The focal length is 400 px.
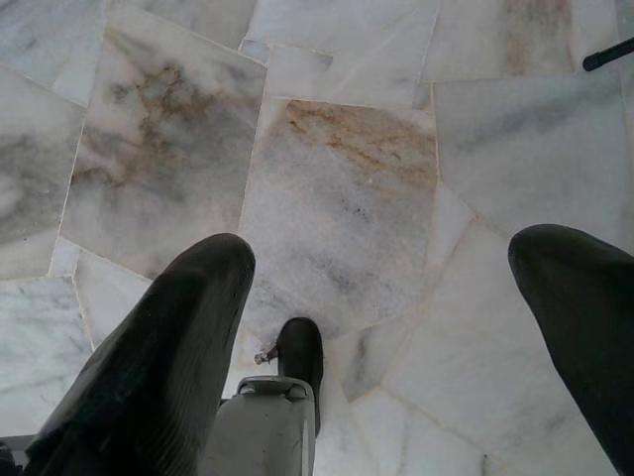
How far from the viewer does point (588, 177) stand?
2.134 ft

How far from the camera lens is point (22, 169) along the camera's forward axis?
27.20 inches

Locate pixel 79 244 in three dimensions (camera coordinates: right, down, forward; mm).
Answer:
(-403, 18, 675)

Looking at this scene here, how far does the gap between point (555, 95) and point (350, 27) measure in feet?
1.202

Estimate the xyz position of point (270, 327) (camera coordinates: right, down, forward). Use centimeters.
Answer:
(-7.4, 15.3, 65.0)

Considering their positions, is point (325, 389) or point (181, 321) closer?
point (181, 321)

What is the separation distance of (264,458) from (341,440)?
0.487 m

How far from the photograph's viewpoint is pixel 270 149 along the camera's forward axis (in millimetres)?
673

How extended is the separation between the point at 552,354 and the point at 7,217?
83.9cm

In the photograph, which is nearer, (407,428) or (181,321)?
(181,321)

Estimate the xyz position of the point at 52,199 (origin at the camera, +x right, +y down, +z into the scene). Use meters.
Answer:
(-0.456, -0.059, 0.684)

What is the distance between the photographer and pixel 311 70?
682 mm

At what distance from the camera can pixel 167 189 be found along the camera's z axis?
2.214 feet

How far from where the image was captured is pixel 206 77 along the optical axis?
68.8 cm

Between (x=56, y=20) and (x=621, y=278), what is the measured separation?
91.3 cm

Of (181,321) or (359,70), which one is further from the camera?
(359,70)

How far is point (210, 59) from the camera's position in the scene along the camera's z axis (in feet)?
2.263

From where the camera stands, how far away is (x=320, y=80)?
0.680 meters

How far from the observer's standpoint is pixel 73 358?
2.171 feet

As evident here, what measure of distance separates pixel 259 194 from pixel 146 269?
0.743ft

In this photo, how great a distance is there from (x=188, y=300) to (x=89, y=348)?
715 millimetres
